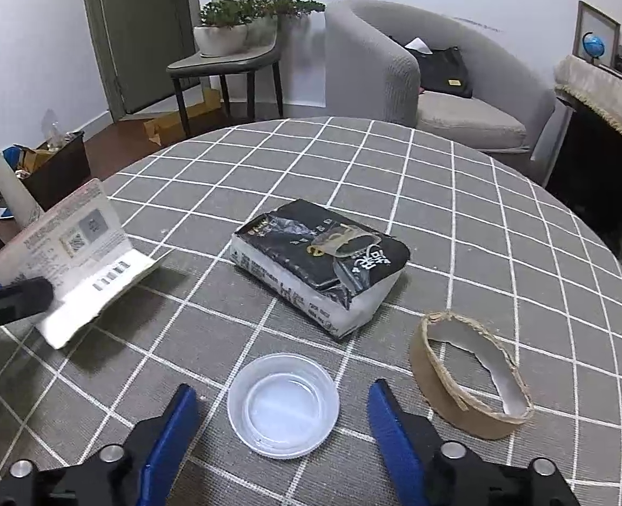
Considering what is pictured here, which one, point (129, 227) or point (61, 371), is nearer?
point (61, 371)

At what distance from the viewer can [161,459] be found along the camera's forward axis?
0.215ft

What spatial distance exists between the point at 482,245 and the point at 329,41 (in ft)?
3.322

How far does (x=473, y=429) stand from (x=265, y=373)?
0.280ft

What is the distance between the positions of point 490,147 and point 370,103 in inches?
15.93

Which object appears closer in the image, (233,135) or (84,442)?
(84,442)

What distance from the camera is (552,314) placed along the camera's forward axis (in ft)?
0.498

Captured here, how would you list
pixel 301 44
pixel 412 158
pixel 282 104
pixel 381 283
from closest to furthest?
pixel 381 283, pixel 412 158, pixel 301 44, pixel 282 104

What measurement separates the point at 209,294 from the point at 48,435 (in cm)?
10.7

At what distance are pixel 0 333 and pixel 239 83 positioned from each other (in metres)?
1.727

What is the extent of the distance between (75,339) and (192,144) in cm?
20.8

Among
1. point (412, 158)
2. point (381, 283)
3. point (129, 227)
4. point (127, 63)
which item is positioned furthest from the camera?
point (127, 63)

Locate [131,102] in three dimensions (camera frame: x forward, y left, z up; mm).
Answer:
(1995, 1261, 1157)

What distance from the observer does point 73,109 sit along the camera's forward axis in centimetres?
158.9

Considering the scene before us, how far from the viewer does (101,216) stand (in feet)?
0.500

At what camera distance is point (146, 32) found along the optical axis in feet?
5.916

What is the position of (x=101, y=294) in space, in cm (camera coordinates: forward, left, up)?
(13.9, 10.3, -1.8)

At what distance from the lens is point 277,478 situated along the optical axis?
96mm

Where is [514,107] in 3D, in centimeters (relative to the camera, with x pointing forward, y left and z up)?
(92.0, -71.0, 52.9)

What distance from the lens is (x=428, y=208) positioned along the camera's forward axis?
0.214 meters

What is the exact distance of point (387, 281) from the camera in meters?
0.141

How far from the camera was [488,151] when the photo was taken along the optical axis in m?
0.893
